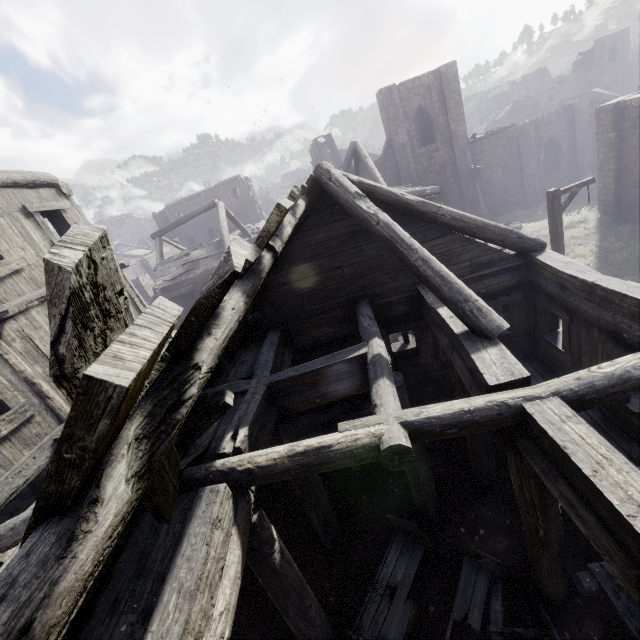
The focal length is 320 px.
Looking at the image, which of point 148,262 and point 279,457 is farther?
point 148,262

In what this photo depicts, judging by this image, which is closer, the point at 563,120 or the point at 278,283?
the point at 278,283

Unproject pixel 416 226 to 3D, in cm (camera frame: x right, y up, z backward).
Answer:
(219, 212, -726)

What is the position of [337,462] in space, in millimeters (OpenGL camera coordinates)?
(215, -1753, -3936)

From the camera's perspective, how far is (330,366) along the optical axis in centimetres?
576

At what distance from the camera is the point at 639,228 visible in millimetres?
16406

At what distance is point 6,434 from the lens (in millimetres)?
6301

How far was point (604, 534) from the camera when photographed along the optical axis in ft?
8.98

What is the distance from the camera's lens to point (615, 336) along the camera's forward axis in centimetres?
551

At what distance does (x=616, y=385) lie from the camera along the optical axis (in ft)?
11.6

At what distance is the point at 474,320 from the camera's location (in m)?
4.96

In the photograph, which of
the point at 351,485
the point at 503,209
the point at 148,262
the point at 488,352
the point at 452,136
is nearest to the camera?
the point at 488,352

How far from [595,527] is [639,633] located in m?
2.62

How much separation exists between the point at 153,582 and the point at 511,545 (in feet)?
23.2

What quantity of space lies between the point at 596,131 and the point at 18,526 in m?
27.0

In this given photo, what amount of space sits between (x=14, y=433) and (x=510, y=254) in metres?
11.2

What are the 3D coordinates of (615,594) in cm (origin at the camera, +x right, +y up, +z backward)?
(388, -361, -420)

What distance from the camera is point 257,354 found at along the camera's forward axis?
24.5 ft

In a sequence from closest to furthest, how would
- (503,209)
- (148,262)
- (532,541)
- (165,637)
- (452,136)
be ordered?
1. (165,637)
2. (532,541)
3. (452,136)
4. (503,209)
5. (148,262)

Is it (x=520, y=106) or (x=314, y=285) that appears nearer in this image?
(x=314, y=285)

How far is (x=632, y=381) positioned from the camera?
11.5 feet

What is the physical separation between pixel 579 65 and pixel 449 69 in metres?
78.7

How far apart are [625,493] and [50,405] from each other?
970cm
